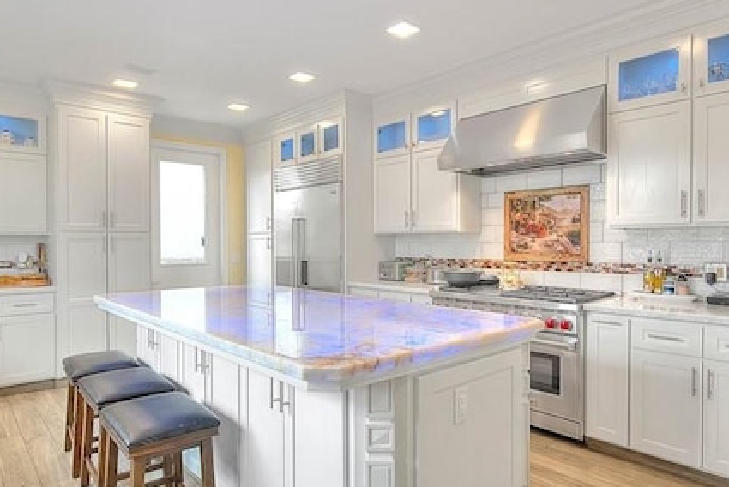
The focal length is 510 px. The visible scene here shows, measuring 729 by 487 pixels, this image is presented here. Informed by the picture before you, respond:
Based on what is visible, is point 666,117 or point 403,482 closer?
point 403,482

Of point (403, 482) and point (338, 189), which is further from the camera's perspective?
point (338, 189)

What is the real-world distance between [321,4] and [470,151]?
157 centimetres

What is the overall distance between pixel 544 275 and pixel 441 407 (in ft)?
8.56

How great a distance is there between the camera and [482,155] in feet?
12.8

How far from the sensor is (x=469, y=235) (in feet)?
15.3

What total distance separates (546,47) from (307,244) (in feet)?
9.86

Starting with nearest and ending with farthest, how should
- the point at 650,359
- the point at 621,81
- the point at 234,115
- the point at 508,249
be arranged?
1. the point at 650,359
2. the point at 621,81
3. the point at 508,249
4. the point at 234,115

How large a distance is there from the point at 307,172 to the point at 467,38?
2354 millimetres

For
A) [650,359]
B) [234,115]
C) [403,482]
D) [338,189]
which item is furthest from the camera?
[234,115]

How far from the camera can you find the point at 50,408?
421 centimetres

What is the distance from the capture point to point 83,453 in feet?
9.12

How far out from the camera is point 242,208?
667 cm

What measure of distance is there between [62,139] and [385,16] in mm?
3349

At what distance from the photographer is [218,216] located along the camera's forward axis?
256 inches

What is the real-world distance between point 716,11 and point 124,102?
16.3 feet

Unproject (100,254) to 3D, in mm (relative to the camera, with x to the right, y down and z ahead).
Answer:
(-2546, 115, 5070)

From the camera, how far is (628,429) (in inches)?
114

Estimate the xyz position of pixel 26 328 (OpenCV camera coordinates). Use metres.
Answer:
(-3.00, 0.76, 4.68)

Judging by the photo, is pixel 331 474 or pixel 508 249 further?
pixel 508 249

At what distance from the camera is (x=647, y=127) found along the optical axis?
314cm

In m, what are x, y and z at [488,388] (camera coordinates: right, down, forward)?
(0.48, 0.56, 1.91)

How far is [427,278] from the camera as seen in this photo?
4.98 metres
